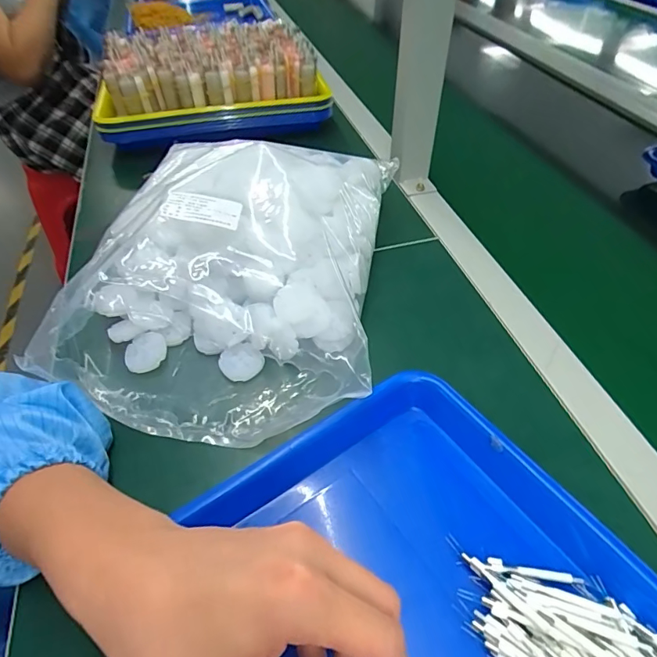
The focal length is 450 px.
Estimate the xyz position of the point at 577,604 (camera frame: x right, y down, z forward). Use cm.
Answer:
(13.6, 15.1, 24.7)

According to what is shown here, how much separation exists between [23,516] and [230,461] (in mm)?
132

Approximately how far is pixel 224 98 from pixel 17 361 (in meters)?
0.490

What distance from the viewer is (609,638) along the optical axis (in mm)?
233

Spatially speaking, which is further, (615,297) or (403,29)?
(615,297)

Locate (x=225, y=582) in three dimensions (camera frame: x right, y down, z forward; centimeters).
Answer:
(-4.1, 10.2, 18.2)

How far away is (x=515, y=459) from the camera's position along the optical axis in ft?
0.970

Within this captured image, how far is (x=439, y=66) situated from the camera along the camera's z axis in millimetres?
484

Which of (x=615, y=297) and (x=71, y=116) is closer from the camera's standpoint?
(x=615, y=297)

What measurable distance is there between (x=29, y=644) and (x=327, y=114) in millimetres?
674

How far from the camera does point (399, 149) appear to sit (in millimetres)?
554

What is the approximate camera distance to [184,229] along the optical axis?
1.231 ft

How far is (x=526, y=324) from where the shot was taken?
1.322 ft

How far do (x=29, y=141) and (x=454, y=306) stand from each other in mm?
1200

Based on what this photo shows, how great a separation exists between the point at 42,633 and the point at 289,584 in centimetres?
18.9

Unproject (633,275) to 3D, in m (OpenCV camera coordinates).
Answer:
(0.476, -0.083, 0.708)

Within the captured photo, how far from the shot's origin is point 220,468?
334 millimetres

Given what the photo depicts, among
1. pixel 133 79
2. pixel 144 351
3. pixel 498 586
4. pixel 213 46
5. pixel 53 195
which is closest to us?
pixel 498 586

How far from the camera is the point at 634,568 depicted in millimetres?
255

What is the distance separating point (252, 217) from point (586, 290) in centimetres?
62.0

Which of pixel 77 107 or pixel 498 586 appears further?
pixel 77 107

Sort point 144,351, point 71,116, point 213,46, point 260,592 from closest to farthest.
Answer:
point 260,592
point 144,351
point 213,46
point 71,116

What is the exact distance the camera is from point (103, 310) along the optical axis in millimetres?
405
